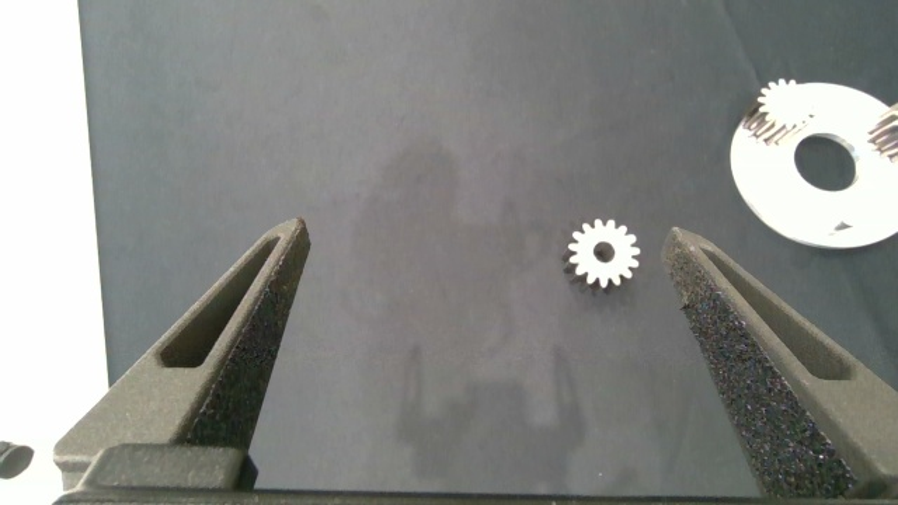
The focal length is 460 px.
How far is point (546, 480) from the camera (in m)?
0.318
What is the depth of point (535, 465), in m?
0.321
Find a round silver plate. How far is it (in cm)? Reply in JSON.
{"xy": [839, 219], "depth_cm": 34.1}
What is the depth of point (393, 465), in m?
0.327
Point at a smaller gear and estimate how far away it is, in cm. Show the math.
Position in the image: (604, 261)
Endpoints: (569, 250), (635, 257)
Size in the image = sqrt((635 - 569)^2 + (257 - 250)^2) = 66 px
Physical size ≈ 4.7 cm
Distance = focal length * physical size / size in the image = 460 * 4.7 / 66 = 32.8 cm
